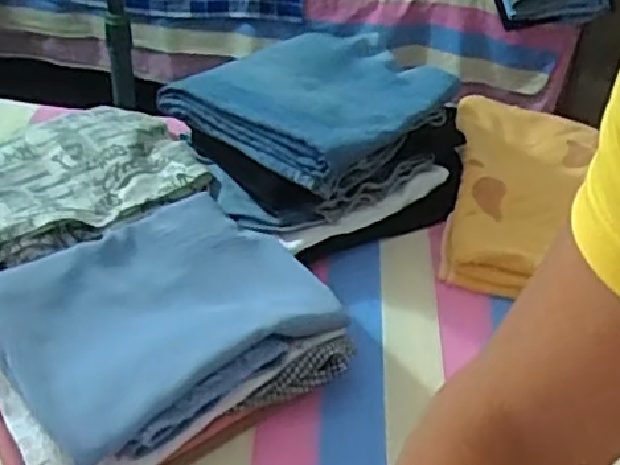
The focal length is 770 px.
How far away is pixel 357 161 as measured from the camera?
29.53 inches

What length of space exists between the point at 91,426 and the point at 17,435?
78mm

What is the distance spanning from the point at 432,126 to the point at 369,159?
4.15 inches

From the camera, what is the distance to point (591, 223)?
0.268 meters

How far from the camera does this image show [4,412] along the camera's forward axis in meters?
0.615

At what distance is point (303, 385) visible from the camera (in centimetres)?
64.6

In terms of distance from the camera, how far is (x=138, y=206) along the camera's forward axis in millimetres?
781

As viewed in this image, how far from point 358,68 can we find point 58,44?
96.4 cm

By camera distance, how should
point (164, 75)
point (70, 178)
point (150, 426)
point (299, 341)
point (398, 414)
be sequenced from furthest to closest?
point (164, 75) > point (70, 178) > point (398, 414) > point (299, 341) > point (150, 426)

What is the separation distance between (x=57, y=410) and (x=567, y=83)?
131.9 cm

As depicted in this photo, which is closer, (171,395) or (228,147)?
(171,395)

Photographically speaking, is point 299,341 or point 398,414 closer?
point 299,341

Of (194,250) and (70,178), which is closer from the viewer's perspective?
(194,250)

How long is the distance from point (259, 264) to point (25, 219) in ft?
0.714

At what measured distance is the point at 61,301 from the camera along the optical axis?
0.659m

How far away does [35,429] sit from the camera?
1.926 feet

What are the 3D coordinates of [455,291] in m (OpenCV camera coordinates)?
(0.143, 0.058, 0.759)

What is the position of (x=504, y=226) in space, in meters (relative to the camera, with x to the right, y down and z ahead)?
(0.207, -0.006, 0.815)

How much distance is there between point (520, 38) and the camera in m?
1.568

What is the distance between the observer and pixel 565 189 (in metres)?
0.868

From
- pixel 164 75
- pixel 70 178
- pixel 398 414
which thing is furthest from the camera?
pixel 164 75

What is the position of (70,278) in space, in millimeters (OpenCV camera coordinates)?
(-207, 39, 684)

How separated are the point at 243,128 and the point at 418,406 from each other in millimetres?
316
